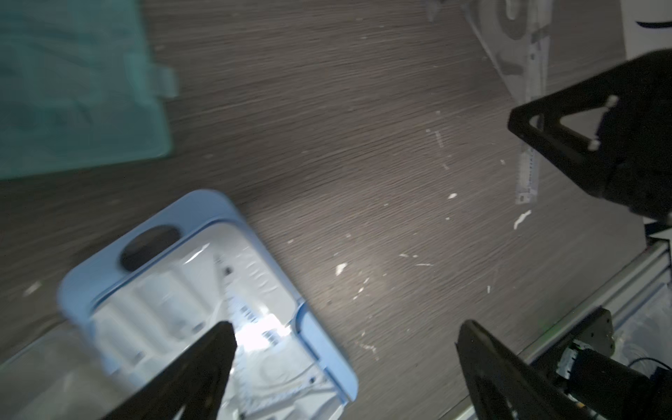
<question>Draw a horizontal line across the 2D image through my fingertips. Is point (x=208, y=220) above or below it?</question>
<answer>Above.</answer>
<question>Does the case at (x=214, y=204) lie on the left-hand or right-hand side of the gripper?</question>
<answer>Left.</answer>
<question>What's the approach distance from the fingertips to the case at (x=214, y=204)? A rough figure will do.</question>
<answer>8 cm.</answer>
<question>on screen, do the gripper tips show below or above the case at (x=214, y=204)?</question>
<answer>Below.</answer>
